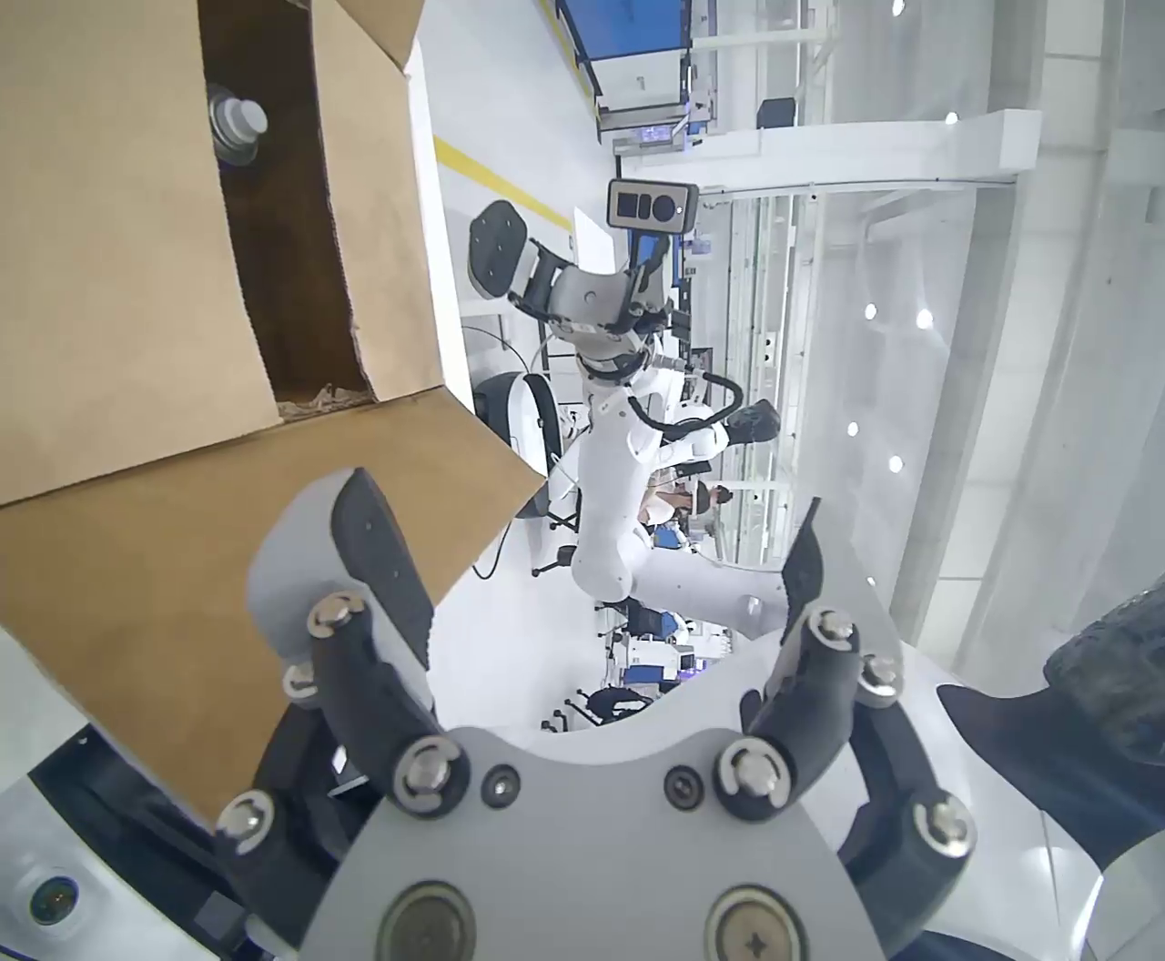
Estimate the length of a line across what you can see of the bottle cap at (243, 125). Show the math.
Physical span ~ 2.3 cm
Opposite edges: (243, 100), (243, 145)
Apparent span = 145 - 100 = 45 px
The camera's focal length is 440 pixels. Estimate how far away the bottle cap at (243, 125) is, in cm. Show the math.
Depth = focal length * physical span / apparent span = 440 * 2.3 / 45 = 22.5 cm
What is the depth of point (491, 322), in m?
2.391
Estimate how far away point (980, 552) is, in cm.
493.2
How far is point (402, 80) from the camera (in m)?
0.291
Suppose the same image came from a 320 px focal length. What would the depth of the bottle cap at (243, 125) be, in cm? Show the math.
Depth = focal length * physical span / apparent span = 320 * 2.3 / 45 = 16.4 cm
